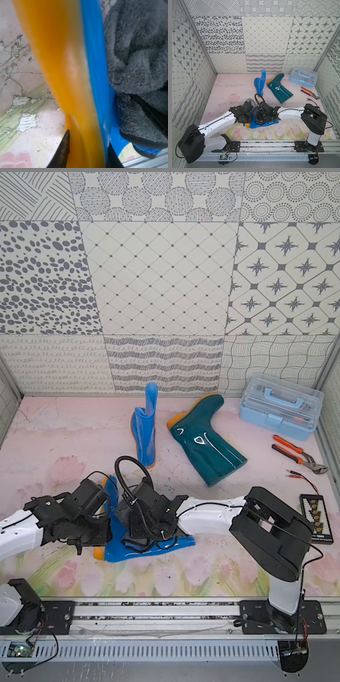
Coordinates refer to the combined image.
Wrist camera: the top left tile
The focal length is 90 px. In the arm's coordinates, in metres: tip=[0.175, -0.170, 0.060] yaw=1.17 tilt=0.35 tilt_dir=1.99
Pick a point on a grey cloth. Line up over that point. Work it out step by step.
Grey cloth: pixel (149, 51)
Going straight down, the gripper lands at: (77, 110)
Error right in the image ~ 0.044 m
Error up in the image ~ 0.075 m
Image right, in the arm's axes = (cos(yaw), sin(yaw)) = (cos(1.17), sin(1.17)) = (0.390, 0.921)
Image up, in the arm's axes = (-sin(yaw), cos(yaw)) = (-0.921, 0.390)
Move = error right * image right + error up * image up = 0.044 * (0.390, 0.921) + 0.075 * (-0.921, 0.390) = (-0.052, 0.070) m
New position = tip + move = (0.175, -0.170) + (-0.052, 0.070) = (0.123, -0.100) m
Length of the move = sqrt((-0.052)**2 + 0.070**2) = 0.087 m
Lined up to begin with (within 0.02 m)? 0.087 >= 0.02, so no
